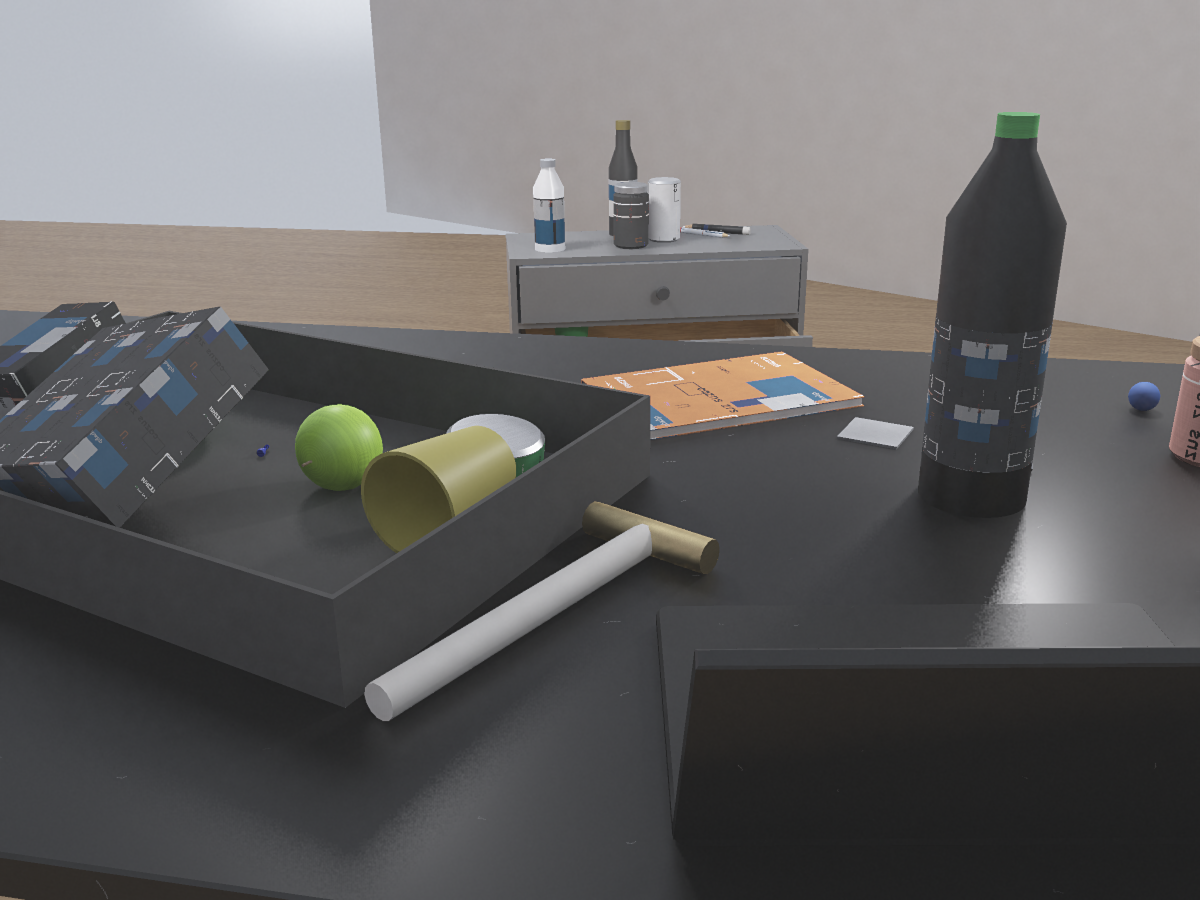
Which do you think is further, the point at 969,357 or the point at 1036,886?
the point at 969,357

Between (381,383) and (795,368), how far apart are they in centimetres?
44.9

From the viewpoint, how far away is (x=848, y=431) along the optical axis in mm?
1092

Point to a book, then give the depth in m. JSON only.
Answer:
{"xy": [731, 393], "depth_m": 1.174}

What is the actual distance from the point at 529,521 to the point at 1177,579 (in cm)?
47.2

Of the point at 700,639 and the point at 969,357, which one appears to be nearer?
the point at 700,639

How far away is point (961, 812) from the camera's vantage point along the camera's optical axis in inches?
20.99

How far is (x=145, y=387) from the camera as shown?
2.727 ft

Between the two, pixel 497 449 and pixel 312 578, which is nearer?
pixel 312 578

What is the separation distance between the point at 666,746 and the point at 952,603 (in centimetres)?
27.1

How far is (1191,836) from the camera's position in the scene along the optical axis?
56.4 cm

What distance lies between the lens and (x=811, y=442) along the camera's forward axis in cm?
107.4

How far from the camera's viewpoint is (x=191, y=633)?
74.1 centimetres

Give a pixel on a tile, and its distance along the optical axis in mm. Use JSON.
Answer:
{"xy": [875, 433], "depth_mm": 1086}

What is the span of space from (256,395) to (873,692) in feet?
3.04

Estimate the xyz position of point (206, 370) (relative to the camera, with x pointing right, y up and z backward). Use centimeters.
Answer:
(-30.3, 6.1, -87.2)

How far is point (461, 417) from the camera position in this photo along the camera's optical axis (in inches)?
42.87

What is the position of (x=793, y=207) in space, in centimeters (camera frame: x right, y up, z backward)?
(78.9, 98.9, -462.7)

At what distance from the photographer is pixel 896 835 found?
1.844 feet
